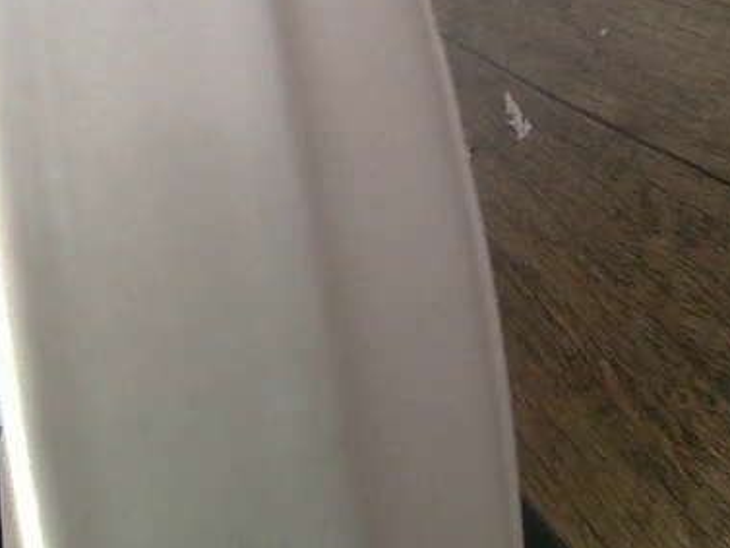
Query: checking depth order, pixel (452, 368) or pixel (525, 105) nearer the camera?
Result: Pixel (452, 368).
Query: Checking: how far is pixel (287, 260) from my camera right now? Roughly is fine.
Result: 2 in.
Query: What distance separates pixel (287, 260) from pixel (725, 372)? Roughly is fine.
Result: 4 in.
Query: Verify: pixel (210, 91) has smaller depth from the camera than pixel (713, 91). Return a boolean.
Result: True
